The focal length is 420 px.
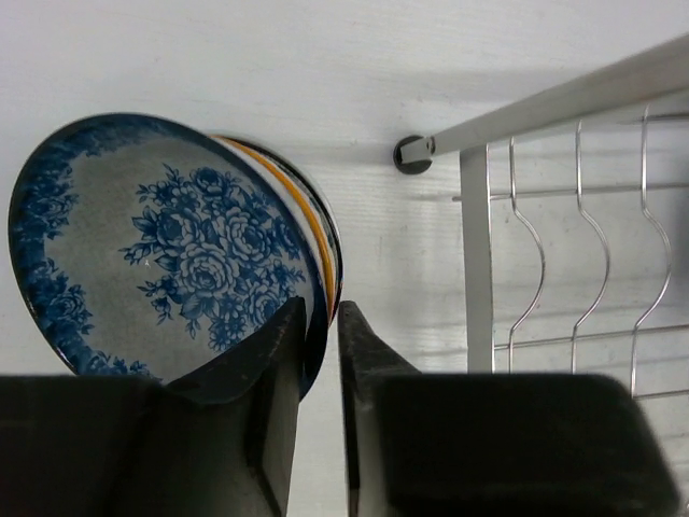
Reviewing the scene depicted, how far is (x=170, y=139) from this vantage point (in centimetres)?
14.4

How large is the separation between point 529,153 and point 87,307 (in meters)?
0.258

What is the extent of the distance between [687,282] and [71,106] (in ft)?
1.347

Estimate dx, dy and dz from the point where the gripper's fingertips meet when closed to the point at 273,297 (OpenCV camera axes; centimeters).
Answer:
(-2.0, -0.3, 2.1)

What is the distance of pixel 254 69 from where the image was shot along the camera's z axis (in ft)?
0.797

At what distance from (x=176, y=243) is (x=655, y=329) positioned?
31.9cm

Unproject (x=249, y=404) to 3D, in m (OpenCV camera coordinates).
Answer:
(-0.013, 0.021, 0.062)

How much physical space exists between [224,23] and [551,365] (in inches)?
11.84

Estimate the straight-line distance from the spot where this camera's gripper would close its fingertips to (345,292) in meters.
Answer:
0.118

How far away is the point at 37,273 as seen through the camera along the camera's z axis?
5.93 inches

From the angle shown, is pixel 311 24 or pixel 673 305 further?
pixel 673 305

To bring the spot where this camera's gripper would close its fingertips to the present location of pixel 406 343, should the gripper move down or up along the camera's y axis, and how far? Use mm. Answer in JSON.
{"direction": "down", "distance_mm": 36}

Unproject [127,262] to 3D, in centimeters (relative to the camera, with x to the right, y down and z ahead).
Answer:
(-8.3, 0.0, 16.7)

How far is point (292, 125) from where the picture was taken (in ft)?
0.819

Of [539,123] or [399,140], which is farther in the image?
[399,140]

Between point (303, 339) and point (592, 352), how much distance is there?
249 mm

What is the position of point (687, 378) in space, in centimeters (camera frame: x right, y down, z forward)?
(25.5, 8.4, 30.4)

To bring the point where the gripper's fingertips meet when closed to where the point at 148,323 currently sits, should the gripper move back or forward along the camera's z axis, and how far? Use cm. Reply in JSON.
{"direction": "forward", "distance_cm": 2.1}

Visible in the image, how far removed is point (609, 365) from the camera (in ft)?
0.966

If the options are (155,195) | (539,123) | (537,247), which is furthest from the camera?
(537,247)

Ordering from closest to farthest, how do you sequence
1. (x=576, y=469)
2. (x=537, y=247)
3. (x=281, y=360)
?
1. (x=576, y=469)
2. (x=281, y=360)
3. (x=537, y=247)

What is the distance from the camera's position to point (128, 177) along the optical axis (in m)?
0.152

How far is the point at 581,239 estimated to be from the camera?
0.279 m

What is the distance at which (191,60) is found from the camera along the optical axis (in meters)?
0.238

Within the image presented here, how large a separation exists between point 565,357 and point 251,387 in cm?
28.1

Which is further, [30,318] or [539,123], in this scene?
[30,318]

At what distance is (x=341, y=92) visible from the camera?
9.85 inches
